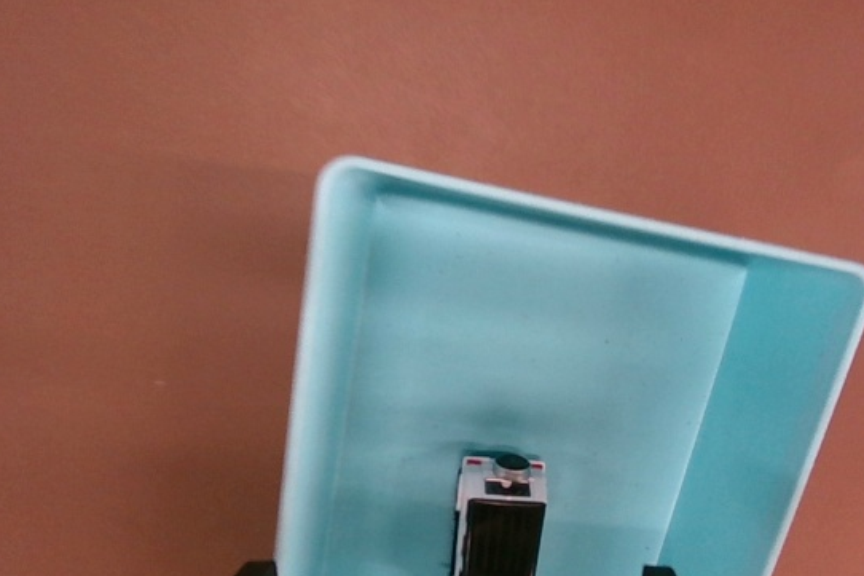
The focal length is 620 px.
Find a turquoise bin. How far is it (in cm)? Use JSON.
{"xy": [667, 361], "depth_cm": 37.1}
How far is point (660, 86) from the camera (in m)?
0.330
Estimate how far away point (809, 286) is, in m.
0.304
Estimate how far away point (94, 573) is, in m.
0.388
